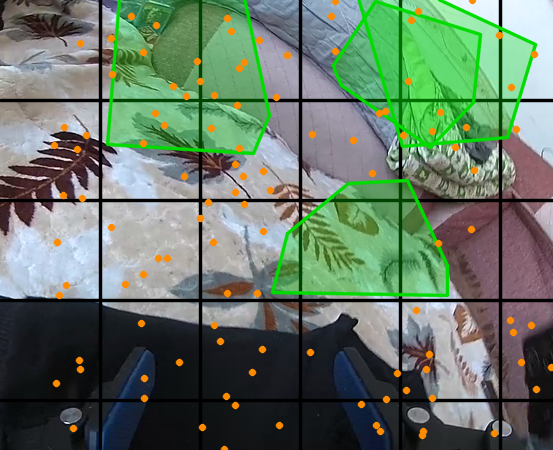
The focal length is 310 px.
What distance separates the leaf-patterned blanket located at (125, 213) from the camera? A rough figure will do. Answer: 21 centimetres
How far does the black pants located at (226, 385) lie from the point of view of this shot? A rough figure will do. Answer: 14 centimetres
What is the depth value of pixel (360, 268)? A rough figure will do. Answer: 41 centimetres
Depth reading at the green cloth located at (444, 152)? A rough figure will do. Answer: 57 centimetres
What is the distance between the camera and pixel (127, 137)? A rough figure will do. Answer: 27 centimetres
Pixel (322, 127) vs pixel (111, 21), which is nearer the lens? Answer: Pixel (111, 21)
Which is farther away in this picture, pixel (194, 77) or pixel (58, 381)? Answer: Pixel (194, 77)
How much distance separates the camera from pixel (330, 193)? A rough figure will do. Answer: 54 centimetres
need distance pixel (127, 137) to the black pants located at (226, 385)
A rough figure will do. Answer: 25 centimetres
